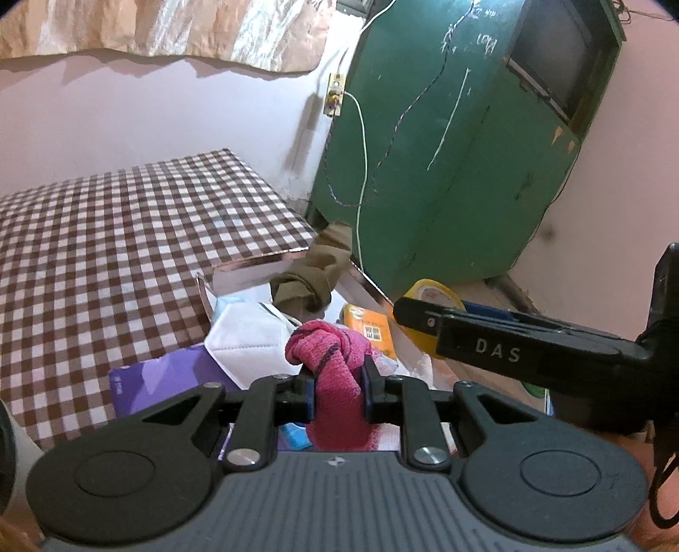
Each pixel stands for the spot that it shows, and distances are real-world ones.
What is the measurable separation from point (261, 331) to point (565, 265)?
1.442 meters

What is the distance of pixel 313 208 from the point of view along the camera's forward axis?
1323 mm

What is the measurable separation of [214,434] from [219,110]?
1087mm

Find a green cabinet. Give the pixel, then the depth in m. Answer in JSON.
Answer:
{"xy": [446, 149], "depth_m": 0.725}

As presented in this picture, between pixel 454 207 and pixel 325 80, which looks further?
pixel 325 80

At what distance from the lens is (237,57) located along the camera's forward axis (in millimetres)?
754

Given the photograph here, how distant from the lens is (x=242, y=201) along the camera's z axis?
1.619 ft

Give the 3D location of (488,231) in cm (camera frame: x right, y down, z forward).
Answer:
(52.3, -20.4, 101.5)

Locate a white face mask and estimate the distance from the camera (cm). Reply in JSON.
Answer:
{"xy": [246, 336], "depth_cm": 20.1}

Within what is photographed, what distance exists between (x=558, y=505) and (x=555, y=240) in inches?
59.37

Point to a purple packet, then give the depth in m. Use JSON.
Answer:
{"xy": [166, 382], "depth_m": 0.168}

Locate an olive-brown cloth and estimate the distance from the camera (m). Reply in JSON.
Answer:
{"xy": [310, 276], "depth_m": 0.330}

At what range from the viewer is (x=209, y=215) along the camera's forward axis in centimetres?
44.0

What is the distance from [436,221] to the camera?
0.847m

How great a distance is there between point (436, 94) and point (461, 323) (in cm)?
80.2

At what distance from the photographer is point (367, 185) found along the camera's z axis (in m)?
0.998

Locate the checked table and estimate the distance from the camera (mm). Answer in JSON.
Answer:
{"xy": [106, 238], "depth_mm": 334}

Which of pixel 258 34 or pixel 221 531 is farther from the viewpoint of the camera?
pixel 258 34

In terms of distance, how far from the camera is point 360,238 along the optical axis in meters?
1.071

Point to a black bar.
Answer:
(488,340)

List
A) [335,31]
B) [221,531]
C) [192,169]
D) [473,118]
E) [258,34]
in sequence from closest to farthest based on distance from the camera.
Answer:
1. [221,531]
2. [192,169]
3. [473,118]
4. [258,34]
5. [335,31]

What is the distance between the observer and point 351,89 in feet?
3.227

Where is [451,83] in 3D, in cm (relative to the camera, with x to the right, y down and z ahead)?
(28.7, -53.1, 65.5)
